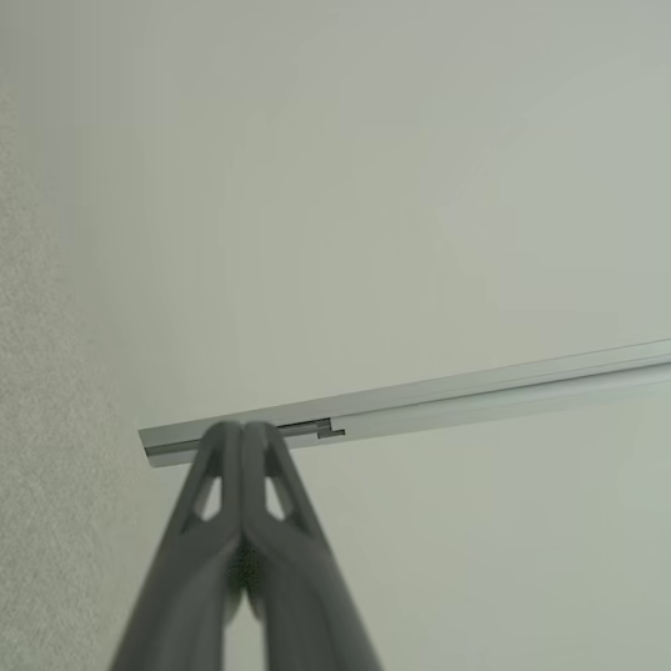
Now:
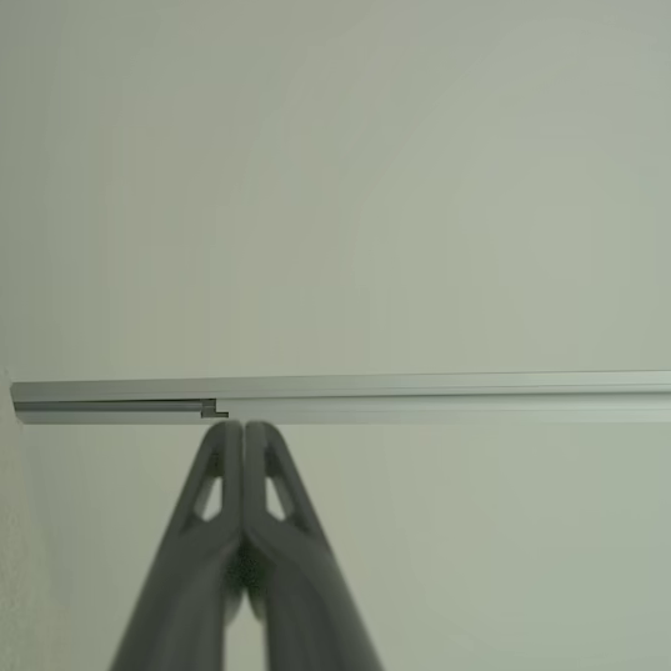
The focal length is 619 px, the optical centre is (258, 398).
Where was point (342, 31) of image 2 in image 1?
[399, 42]
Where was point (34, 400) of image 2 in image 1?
[162, 443]
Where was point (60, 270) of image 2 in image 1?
[168, 320]
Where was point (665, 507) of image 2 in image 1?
out of view
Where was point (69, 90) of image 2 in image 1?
[153, 156]
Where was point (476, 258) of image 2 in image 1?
[578, 233]
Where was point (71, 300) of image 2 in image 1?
[182, 346]
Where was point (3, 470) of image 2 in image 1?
[146, 508]
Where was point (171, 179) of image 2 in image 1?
[257, 217]
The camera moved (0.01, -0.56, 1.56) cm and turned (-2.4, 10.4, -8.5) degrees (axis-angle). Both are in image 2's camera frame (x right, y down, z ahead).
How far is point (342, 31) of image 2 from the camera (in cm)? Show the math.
Same point in image 1: (399, 42)
Lens distortion: small
Without the rotation = (399, 42) rotated by (2.4, -10.4, 8.5) degrees = (339, 35)
Parallax in y = 35 - 31 = 4 px, too small to triangulate
Depth ≈ 59.4 cm
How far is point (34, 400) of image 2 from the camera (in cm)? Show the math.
Same point in image 1: (162, 443)
Lens distortion: small
Without the rotation = (162, 443) rotated by (2.4, -10.4, 8.5) degrees = (39, 395)
Parallax in x = 39 - 34 = 5 px, too small to triangulate
Depth ≈ 76.6 cm
